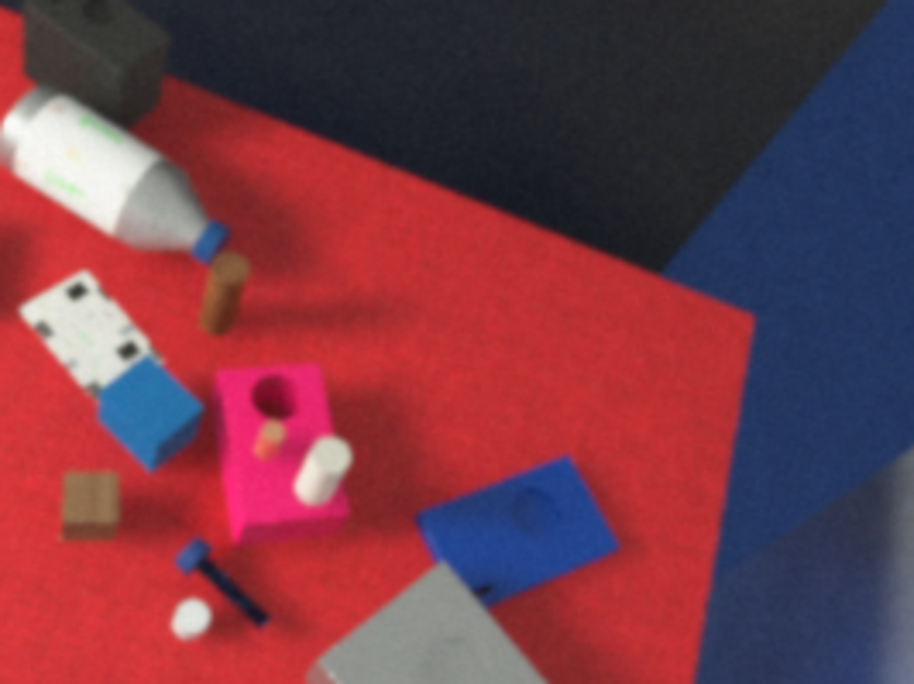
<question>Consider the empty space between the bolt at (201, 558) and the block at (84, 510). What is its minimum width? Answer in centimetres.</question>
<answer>4</answer>
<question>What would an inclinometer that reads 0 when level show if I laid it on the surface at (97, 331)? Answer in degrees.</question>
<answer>0</answer>
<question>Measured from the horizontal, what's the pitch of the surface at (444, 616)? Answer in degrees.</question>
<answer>0</answer>
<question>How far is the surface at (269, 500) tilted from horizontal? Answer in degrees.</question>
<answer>0</answer>
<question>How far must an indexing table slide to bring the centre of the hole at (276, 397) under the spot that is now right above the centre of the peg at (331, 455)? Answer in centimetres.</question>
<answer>7</answer>
